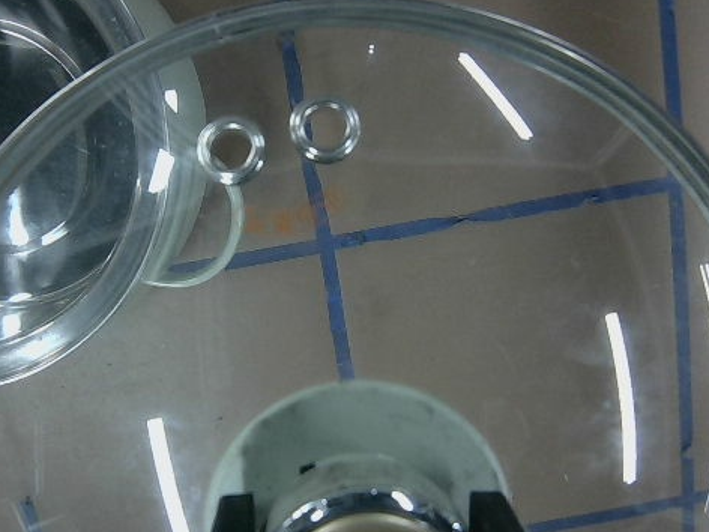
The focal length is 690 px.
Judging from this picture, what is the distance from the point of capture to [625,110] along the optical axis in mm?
184

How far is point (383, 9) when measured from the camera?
0.564 ft

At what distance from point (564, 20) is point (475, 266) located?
165 mm

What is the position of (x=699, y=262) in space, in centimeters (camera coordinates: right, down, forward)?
(23.4, -0.2, 48.5)

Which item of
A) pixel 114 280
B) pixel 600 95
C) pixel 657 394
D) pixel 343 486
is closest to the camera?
pixel 343 486

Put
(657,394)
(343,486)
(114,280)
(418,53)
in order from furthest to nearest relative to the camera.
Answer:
(657,394)
(418,53)
(114,280)
(343,486)

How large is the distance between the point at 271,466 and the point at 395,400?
1.21 inches

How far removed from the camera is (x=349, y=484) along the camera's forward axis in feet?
0.440

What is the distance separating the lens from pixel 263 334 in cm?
47.3

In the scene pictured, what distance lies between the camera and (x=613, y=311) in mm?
488

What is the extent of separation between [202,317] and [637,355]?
30.4 centimetres

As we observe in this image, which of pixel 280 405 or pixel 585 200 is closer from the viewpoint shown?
pixel 280 405

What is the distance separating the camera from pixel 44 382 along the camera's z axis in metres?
0.471

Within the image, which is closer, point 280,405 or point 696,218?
point 280,405

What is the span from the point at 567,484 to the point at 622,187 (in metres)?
0.218

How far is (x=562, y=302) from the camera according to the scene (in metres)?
0.484

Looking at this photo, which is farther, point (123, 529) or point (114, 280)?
point (123, 529)

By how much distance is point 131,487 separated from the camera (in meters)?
0.491

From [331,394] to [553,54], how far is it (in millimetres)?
102

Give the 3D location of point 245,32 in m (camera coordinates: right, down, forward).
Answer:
(-0.027, -0.058, 0.171)

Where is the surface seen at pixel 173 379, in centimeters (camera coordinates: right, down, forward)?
(-12.6, 7.9, 47.6)

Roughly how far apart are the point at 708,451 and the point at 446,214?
0.264m

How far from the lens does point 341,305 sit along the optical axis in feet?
1.552
